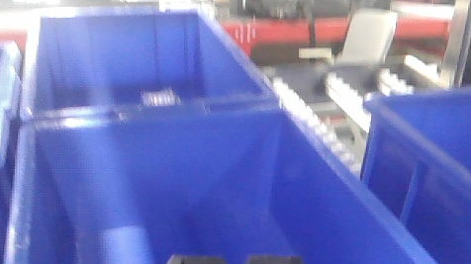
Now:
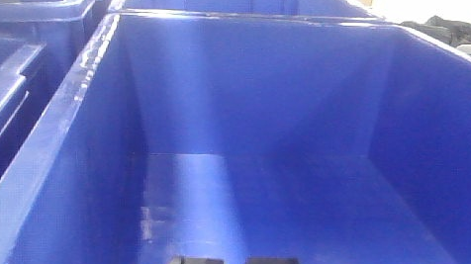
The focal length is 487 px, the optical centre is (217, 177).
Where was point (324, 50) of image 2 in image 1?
[223, 134]
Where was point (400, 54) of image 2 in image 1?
[286, 134]
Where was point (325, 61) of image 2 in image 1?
[224, 142]
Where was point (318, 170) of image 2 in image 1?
[228, 231]
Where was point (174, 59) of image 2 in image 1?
[91, 158]
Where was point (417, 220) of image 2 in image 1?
out of view
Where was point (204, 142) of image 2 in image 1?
[127, 219]
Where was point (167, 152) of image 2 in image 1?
[95, 231]
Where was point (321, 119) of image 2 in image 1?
[227, 186]
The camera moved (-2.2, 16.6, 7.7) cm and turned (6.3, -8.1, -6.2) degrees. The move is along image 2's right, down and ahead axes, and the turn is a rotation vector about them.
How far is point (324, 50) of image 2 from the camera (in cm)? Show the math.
Match in image 1: (223, 134)
Lens distortion: small
With the camera's turn undone = (223, 134) rotated by (-6.3, 8.1, 6.2) degrees = (294, 192)
Parallax in y = 192 - 50 = 142 px
Pixels from centre = 192 - 177 = 15 px
Depth = (focal length · move down - pixels from centre · move ahead) / parallax = (487 · 16.6 - 15 · 7.7) / 142 = (8084.2 - 115.5) / 142 = 7968.7 / 142 = 56.1 cm
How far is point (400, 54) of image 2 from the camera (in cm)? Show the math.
Match in image 1: (286, 134)
Lens distortion: small
With the camera's turn undone = (286, 134) rotated by (-6.3, 8.1, 6.2) degrees = (359, 199)
Parallax in y = 199 - 54 = 145 px
Pixels from centre = 199 - 177 = 22 px
Depth = (focal length · move down - pixels from centre · move ahead) / parallax = (487 · 16.6 - 22 · 7.7) / 145 = (8084.2 - 169.4) / 145 = 7914.8 / 145 = 54.6 cm
